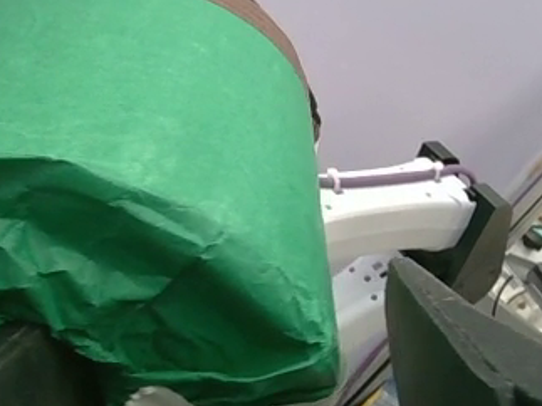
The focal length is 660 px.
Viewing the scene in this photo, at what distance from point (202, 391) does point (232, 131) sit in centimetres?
4.8

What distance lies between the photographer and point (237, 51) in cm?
14.4

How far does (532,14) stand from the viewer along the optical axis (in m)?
0.752

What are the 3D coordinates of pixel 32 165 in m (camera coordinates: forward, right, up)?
(0.099, -0.036, 0.006)

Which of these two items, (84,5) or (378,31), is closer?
(84,5)

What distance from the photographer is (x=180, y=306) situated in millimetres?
106

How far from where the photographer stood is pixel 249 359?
11.3cm

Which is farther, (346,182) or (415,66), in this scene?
(415,66)

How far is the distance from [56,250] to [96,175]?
0.013m

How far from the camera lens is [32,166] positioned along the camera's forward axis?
9.9 cm

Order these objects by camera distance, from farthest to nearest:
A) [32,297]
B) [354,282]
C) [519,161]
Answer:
[519,161]
[354,282]
[32,297]

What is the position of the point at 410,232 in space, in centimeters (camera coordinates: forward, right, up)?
(48.3, 10.2, -2.2)

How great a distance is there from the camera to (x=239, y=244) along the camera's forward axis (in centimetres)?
10.6

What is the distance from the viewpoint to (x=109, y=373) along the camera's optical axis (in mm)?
116

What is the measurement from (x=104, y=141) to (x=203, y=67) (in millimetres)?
35

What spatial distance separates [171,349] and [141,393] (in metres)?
0.010

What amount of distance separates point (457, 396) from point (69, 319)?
60 millimetres

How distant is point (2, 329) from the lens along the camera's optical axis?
0.098 meters

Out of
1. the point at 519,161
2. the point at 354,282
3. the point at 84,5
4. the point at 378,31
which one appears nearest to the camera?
the point at 84,5

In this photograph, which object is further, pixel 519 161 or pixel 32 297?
pixel 519 161

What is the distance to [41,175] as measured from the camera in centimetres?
9.9

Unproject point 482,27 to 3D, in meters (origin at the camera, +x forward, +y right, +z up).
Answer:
(0.758, 0.246, 0.204)

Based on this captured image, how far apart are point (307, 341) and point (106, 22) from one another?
2.95 inches
